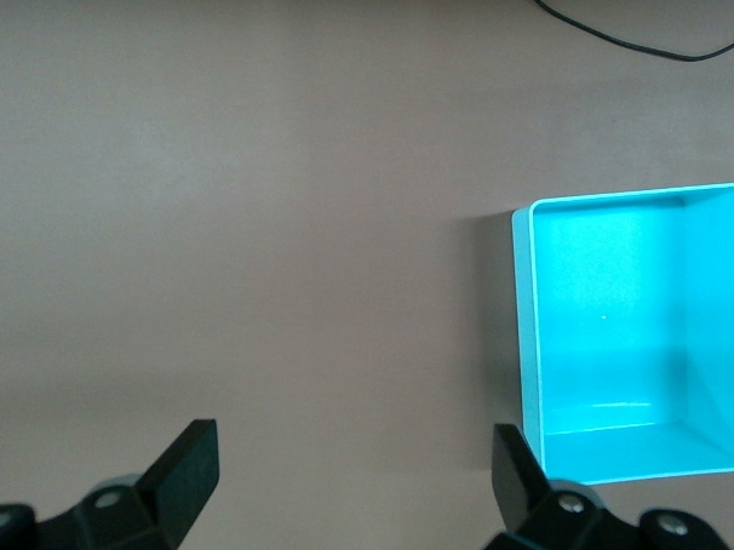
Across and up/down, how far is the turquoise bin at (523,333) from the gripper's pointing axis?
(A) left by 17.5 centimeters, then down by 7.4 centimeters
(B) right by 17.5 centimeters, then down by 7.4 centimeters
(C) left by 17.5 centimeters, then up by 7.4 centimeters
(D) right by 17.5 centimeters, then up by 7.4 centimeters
(B) right by 17.5 centimeters, then down by 7.4 centimeters
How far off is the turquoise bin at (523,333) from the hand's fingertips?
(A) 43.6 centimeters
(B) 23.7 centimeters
(A) 43.6 centimeters
